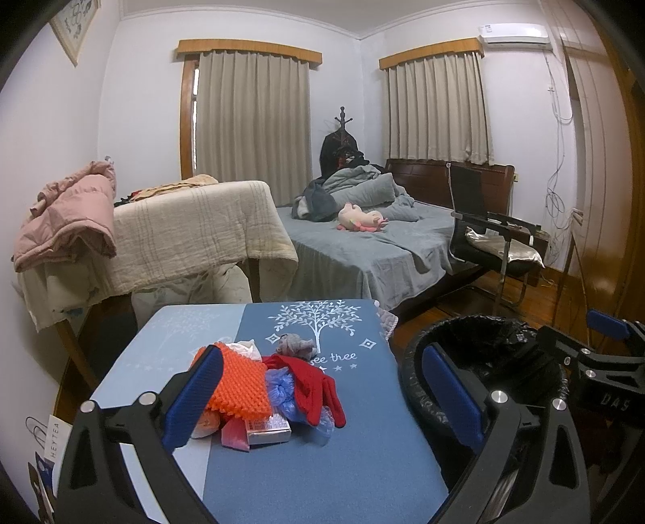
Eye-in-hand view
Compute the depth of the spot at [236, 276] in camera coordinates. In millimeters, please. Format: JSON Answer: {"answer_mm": 2009}
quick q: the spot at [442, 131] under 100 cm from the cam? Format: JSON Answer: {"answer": false}
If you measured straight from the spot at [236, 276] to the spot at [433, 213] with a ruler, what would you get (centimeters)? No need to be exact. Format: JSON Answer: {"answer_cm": 184}
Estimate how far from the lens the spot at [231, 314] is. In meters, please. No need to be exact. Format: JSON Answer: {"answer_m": 0.57}
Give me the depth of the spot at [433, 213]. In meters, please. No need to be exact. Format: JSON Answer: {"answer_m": 2.07}
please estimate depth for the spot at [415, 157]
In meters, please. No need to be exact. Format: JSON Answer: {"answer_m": 2.67}
